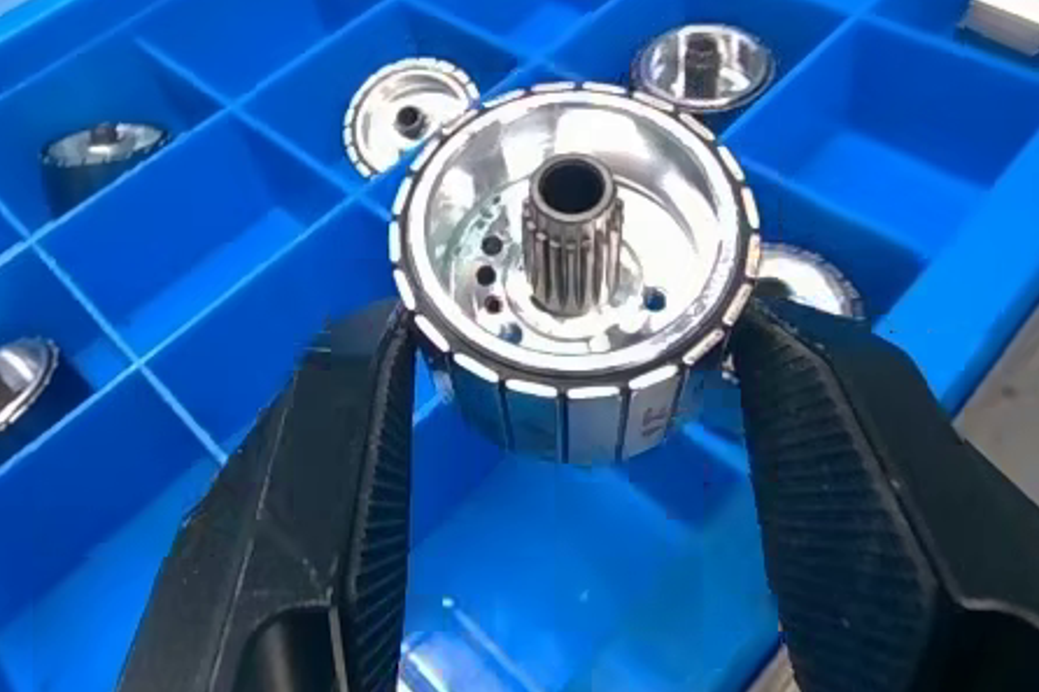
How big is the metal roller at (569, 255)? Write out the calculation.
Actual span ≈ 4.4 cm
Endpoints: (508, 445), (623, 88)
Apparent span = √((623 - 508)² + (445 - 88)²) = 375 px
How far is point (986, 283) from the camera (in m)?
0.150
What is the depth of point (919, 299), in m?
0.149
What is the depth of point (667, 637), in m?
0.119
